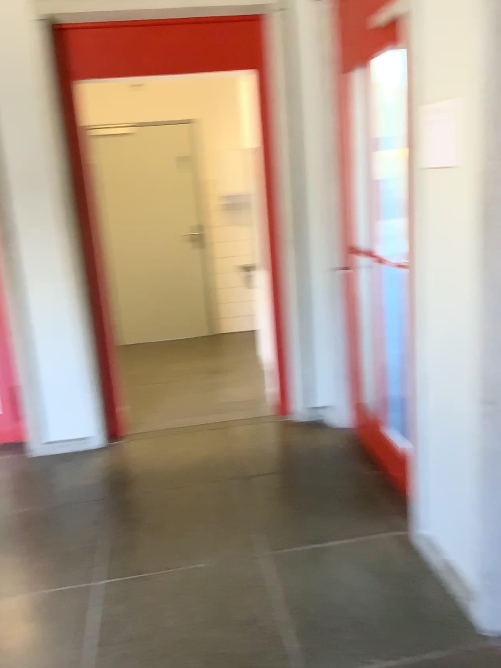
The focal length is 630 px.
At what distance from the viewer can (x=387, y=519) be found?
279 cm

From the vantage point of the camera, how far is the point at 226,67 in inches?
139

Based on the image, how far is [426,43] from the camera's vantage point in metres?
2.07

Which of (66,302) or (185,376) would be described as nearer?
(66,302)

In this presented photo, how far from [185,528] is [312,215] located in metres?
1.87

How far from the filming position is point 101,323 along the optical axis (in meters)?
3.74

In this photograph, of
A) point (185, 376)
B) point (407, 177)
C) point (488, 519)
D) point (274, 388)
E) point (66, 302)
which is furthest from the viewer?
point (185, 376)

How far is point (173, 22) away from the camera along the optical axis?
3426mm

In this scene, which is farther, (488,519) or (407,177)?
(407,177)

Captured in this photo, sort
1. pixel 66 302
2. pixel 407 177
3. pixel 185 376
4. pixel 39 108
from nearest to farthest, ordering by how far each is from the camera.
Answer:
pixel 407 177, pixel 39 108, pixel 66 302, pixel 185 376

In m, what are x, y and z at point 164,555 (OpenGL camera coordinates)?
(-0.36, -0.92, -2.67)

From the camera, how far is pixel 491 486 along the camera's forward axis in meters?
1.99

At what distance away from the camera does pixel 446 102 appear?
1999mm

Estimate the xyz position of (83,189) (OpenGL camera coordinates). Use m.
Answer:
(-0.93, 0.81, -3.52)

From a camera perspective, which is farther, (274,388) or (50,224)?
(274,388)

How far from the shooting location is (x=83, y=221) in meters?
3.57

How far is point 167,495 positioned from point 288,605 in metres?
1.04

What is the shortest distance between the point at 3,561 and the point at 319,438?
5.87 feet

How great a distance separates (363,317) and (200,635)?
6.05ft

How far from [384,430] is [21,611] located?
5.97 ft

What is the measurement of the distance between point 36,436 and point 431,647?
101 inches

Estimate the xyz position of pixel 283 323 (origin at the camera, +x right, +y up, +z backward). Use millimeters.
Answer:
(201, 68, -3896)

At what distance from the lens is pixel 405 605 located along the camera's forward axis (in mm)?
2253
